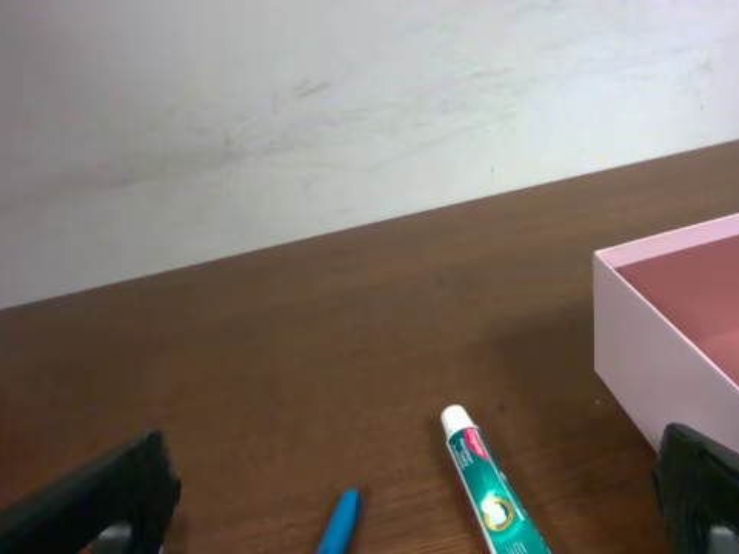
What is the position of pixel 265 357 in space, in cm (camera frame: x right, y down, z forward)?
(-8.6, 6.8, 43.0)

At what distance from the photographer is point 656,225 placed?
1.503ft

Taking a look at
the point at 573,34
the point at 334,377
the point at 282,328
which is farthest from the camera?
the point at 573,34

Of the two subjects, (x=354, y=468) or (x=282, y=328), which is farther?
(x=282, y=328)

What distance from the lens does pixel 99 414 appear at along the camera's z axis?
41.8cm

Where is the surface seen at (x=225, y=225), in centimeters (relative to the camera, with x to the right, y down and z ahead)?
(-16.8, -6.1, 61.1)

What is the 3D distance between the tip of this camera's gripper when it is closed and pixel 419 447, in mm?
225

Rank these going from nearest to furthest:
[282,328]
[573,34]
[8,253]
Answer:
[282,328], [573,34], [8,253]

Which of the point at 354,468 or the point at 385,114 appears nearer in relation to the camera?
the point at 354,468

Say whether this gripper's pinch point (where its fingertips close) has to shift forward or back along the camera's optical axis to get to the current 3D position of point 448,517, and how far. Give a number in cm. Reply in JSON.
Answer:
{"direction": "forward", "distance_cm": 16.7}

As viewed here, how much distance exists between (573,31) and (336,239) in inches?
13.75

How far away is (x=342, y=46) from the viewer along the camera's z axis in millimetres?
518

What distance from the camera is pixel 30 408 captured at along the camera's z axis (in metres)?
0.451

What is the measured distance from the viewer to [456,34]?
20.27 inches

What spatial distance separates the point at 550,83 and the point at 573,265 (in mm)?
232

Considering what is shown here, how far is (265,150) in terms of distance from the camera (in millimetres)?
568

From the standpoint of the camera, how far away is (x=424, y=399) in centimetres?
34.2

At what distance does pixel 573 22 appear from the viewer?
51.2cm

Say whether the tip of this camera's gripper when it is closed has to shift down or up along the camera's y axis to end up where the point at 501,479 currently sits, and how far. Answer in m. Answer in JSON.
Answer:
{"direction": "down", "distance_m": 0.071}

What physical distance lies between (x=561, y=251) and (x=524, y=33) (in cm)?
24.2

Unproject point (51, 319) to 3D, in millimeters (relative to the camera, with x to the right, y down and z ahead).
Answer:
(-355, 48, 594)

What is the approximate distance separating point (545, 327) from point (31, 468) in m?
0.392

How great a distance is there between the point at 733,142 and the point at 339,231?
1.661ft

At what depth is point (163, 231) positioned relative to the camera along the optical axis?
61.1 cm

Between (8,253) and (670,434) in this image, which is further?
(8,253)

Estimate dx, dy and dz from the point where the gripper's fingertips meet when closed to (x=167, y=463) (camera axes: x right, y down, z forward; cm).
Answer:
(-4.7, 0.1, 0.4)

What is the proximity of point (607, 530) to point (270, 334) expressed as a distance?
1.028 ft
